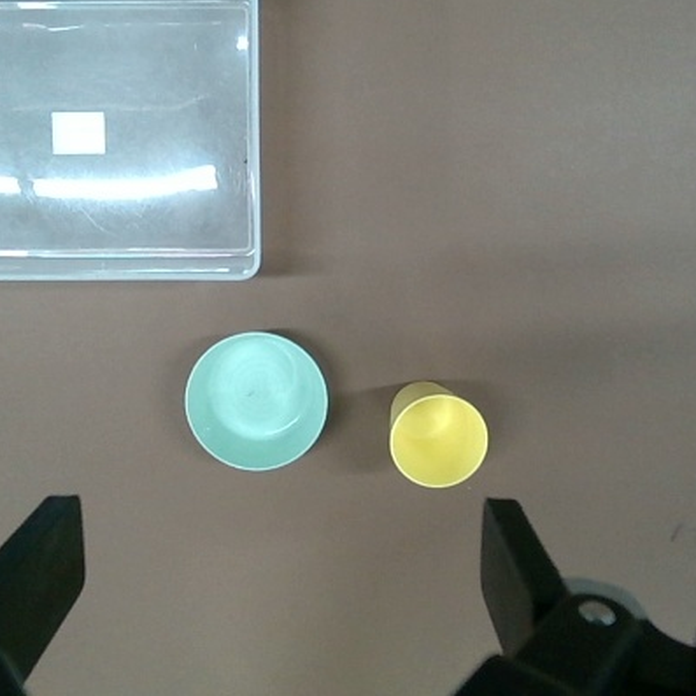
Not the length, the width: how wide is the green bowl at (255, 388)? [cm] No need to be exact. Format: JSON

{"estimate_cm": 12}

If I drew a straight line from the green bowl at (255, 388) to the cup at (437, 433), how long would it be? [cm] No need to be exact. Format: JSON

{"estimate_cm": 17}

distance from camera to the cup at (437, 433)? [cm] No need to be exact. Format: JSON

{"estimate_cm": 61}

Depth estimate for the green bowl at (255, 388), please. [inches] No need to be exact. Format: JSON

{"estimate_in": 24}

